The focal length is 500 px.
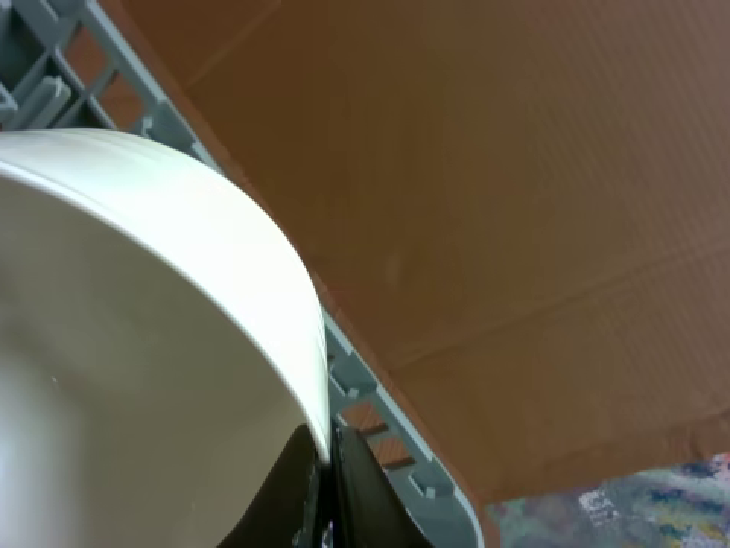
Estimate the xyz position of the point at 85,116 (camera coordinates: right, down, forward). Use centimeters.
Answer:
(-17.1, -9.6, 28.7)

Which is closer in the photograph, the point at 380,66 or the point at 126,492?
the point at 126,492

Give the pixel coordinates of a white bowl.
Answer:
(57, 305)

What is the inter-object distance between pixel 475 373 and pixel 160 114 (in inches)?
16.22

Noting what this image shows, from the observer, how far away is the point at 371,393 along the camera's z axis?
332 mm

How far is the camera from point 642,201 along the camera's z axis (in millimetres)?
442

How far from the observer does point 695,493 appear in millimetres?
544

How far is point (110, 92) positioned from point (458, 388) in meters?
0.447

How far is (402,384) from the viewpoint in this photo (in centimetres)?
57.6

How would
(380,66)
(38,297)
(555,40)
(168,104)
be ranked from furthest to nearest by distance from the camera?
(380,66) → (555,40) → (168,104) → (38,297)

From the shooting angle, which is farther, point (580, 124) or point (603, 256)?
point (603, 256)

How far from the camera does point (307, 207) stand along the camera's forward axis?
1.698 ft

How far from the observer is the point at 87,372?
0.143 m

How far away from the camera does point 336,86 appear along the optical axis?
0.462m

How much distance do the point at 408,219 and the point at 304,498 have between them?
1.454ft

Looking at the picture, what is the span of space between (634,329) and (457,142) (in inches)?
9.68

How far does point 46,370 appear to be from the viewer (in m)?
0.137

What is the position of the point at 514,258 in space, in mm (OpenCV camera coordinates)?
(143, -16, 488)
